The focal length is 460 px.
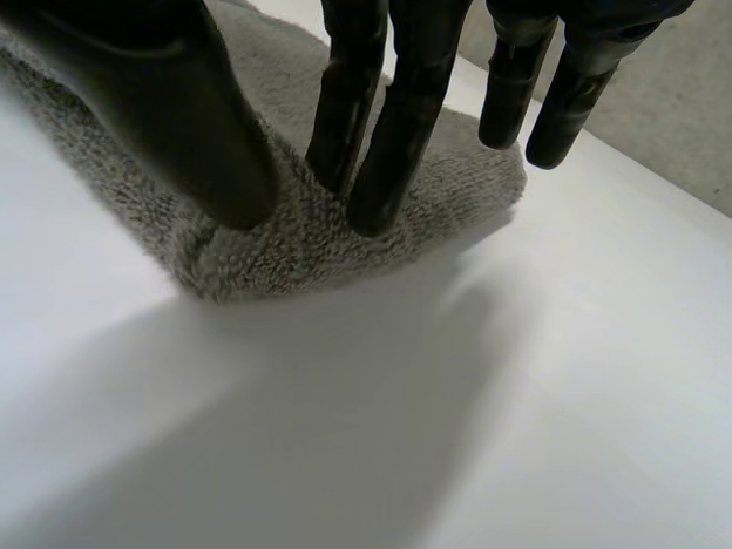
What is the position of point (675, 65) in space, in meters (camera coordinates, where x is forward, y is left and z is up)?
(0.543, -0.367, 0.249)

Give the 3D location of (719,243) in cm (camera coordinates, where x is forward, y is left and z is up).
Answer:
(46.1, -35.5, 3.1)

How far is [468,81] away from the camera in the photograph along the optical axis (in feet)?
1.955

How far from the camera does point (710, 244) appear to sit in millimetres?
448

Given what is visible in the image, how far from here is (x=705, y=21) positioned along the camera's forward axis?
1.695 ft

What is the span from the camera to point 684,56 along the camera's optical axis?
0.536 meters

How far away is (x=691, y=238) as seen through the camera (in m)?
0.442

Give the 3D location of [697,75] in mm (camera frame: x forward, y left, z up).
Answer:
(534, -387, 232)

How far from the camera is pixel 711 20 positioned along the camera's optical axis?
1.685ft

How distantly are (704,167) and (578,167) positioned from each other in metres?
0.200

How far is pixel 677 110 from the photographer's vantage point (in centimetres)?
55.5

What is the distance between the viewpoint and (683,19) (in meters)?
0.527

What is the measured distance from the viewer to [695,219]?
1.619 feet
